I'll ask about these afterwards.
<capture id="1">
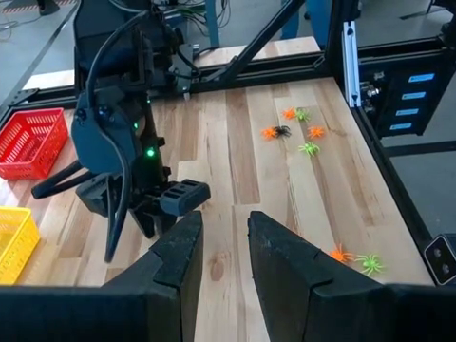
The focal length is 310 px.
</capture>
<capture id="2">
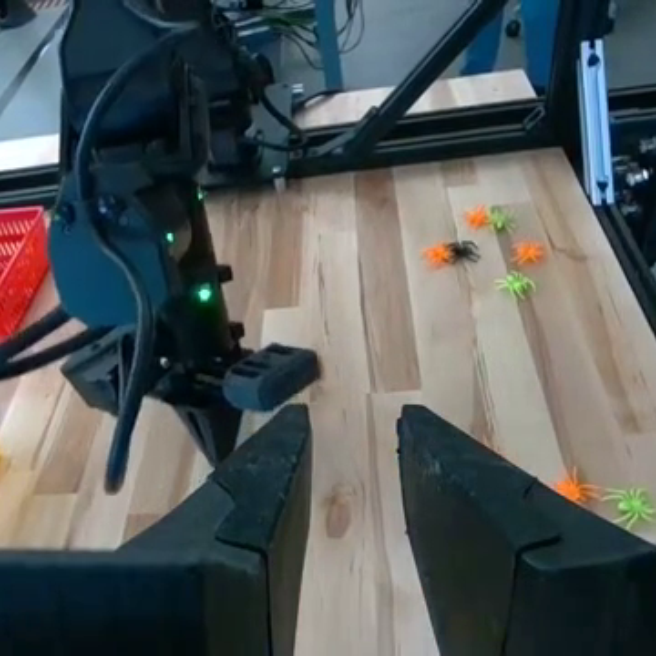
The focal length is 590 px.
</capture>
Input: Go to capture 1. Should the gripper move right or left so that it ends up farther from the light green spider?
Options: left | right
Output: left
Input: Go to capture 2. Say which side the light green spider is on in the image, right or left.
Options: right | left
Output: right
